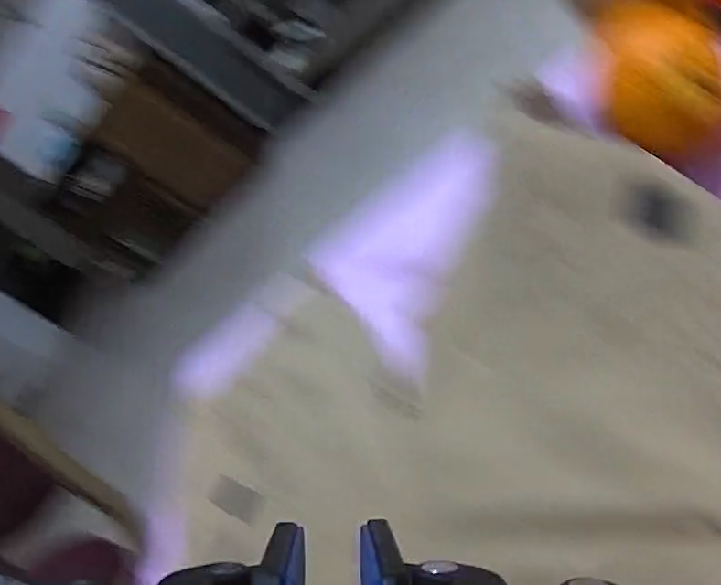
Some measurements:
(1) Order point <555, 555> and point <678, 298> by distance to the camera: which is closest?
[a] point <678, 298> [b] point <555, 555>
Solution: [b]
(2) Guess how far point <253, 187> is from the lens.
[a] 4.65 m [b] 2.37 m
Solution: [b]
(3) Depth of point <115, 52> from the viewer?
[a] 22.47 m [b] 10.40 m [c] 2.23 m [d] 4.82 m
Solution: [c]
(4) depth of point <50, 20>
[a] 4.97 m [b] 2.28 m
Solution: [b]
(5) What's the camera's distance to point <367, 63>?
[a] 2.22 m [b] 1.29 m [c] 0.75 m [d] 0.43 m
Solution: [a]
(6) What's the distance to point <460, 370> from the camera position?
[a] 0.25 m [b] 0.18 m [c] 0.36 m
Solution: [c]
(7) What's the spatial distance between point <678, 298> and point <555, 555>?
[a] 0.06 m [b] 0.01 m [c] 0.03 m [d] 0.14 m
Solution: [d]
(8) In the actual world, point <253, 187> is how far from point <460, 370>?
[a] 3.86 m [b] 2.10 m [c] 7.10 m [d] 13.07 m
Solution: [b]
